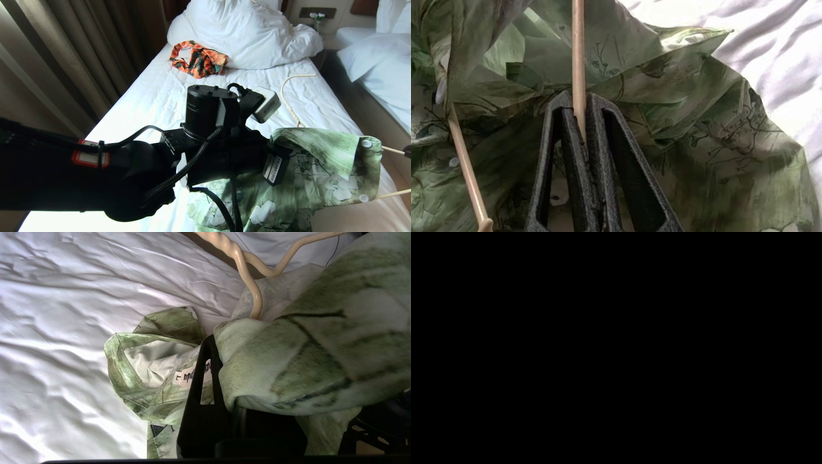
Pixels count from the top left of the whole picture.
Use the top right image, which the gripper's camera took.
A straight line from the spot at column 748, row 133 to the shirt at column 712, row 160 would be 3.7 centimeters long.
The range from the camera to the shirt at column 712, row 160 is 37.0 centimeters.
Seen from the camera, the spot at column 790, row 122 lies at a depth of 42.8 centimeters.
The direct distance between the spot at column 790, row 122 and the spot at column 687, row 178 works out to 12.9 centimeters.
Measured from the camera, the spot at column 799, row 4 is 50.4 centimeters away.
